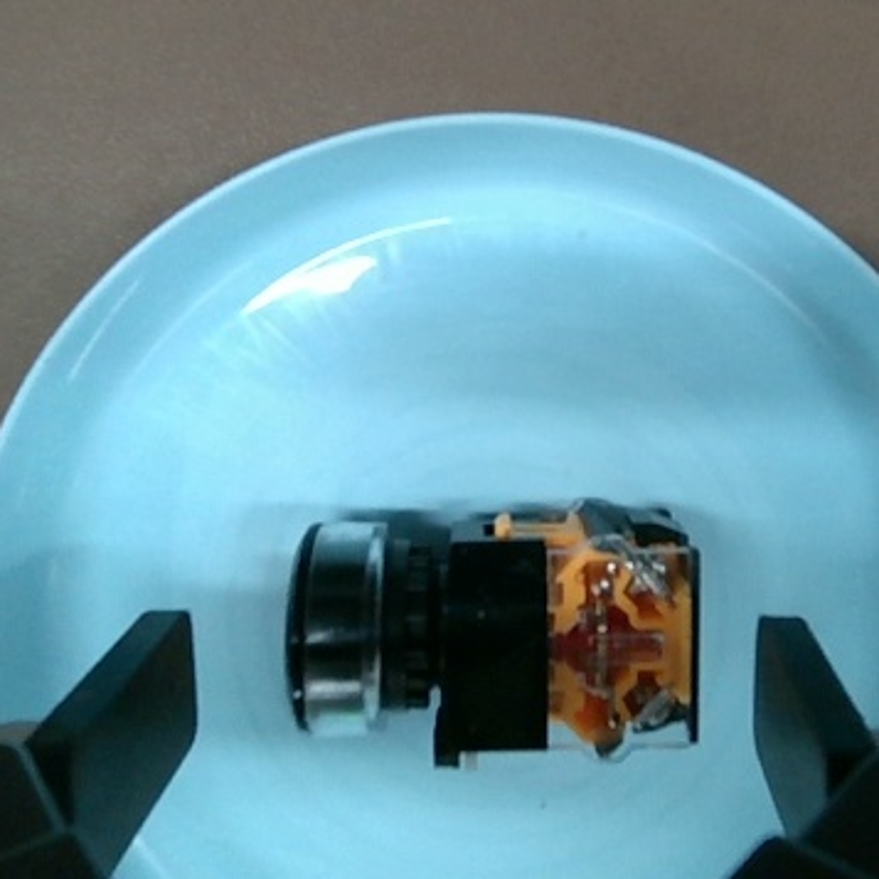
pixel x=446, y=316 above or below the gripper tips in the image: above
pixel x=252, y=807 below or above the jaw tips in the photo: below
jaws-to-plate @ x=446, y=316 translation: left by 0.6 cm; up by 6.0 cm; forward by 1.7 cm
